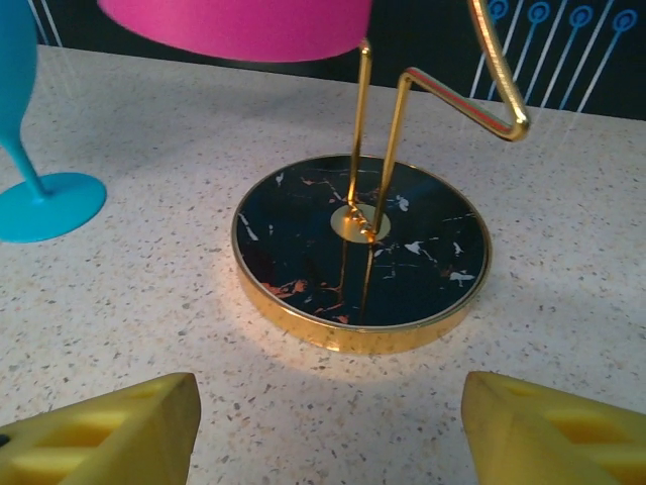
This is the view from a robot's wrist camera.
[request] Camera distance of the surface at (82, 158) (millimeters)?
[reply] From the viewpoint of this photo, the surface at (82, 158) is 315mm away.
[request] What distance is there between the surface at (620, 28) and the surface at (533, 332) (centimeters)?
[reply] Going straight from the surface at (620, 28) to the surface at (533, 332) covers 32.8cm.
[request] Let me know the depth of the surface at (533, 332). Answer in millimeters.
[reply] From where the picture was taken, the surface at (533, 332) is about 210mm away.
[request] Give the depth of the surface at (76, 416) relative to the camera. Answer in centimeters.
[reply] The surface at (76, 416) appears at a camera distance of 7.2cm.
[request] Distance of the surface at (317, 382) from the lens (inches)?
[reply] From the lens, the surface at (317, 382) is about 7.3in away.
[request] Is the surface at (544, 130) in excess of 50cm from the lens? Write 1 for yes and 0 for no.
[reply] 0
